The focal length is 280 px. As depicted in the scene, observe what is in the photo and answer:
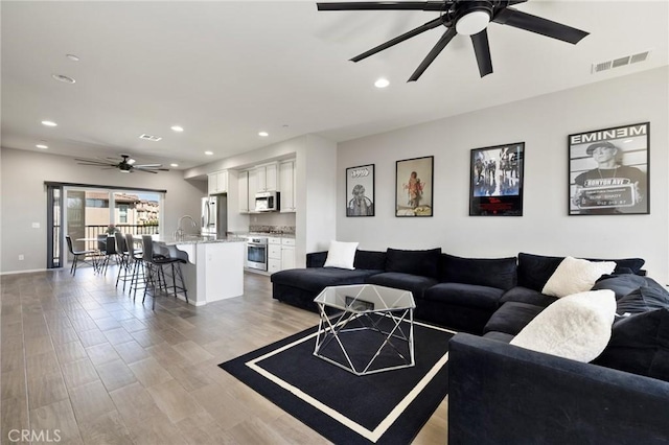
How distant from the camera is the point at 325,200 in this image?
561 cm

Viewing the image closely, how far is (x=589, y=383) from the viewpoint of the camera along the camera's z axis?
42.7 inches

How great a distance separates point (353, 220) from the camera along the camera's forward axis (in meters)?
5.59

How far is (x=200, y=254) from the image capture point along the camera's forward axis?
4.14 metres

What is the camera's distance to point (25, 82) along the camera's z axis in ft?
10.5

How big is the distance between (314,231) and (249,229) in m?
3.01

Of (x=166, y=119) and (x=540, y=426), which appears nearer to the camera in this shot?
(x=540, y=426)

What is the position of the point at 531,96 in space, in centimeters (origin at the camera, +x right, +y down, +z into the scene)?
(252, -161, 363)

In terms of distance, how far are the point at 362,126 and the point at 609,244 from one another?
143 inches

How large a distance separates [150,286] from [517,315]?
556 centimetres

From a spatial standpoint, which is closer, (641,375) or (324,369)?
(641,375)

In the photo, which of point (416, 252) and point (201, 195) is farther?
point (201, 195)

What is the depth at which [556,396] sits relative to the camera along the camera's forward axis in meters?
1.15

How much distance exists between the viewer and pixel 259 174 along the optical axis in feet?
22.2

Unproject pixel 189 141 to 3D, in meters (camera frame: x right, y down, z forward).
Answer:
(-2.91, -1.63, 5.73)

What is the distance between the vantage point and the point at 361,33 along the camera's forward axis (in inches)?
94.7

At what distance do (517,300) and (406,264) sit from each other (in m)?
1.60

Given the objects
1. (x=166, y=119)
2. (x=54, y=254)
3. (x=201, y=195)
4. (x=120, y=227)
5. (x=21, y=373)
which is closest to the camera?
(x=21, y=373)

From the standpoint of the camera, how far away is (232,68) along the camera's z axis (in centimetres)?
296

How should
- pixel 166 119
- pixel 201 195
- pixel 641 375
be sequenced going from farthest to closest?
pixel 201 195 > pixel 166 119 > pixel 641 375

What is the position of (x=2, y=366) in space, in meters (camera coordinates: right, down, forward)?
(-2.73, 1.18, 2.34)

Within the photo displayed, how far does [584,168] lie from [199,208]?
9.63 meters

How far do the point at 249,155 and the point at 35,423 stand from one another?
18.4ft
